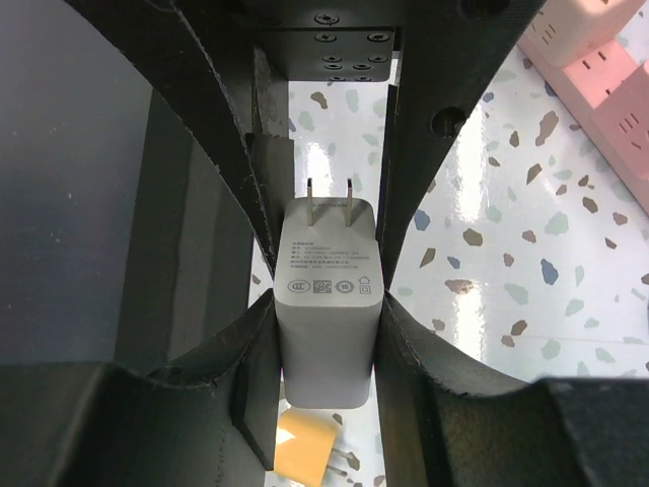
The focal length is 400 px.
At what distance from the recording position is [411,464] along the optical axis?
71 mm

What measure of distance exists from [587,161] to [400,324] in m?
0.283

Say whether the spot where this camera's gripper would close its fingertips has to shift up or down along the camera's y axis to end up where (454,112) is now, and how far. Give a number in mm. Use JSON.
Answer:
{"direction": "up", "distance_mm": 49}

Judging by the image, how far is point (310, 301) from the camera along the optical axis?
0.363ft

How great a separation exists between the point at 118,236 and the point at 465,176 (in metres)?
0.302

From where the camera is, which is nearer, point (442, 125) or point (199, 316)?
point (442, 125)

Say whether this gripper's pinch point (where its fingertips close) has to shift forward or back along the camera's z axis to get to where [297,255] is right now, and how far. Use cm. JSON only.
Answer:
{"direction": "back", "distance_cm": 2.5}

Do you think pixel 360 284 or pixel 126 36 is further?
pixel 360 284

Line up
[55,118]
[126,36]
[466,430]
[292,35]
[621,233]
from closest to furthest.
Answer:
[466,430] < [126,36] < [292,35] < [621,233] < [55,118]

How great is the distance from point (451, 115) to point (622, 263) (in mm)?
276

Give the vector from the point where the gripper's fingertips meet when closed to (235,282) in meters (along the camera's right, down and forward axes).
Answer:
(-0.078, 0.009, 0.180)

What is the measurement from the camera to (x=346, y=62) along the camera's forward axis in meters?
0.130

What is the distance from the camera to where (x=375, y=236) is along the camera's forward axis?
0.131m

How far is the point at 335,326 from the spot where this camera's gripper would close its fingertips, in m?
0.035

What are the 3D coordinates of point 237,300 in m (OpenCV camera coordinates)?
(-0.077, 0.042, 0.326)

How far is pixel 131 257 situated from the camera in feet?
1.134

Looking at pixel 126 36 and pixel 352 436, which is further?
pixel 352 436

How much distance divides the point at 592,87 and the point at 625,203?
8.9 cm

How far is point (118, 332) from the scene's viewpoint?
337mm

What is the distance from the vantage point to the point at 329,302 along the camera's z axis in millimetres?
110

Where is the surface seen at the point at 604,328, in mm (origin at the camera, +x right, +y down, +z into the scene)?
(198, 57, 286)

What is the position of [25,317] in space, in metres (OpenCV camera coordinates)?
(-0.275, 0.060, 0.353)

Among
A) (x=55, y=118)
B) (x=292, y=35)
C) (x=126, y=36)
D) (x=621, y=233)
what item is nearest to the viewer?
(x=126, y=36)

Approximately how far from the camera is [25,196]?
37.3 cm

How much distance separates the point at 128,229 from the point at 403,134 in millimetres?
320

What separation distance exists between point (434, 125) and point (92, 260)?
351mm

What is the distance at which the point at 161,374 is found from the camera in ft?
0.231
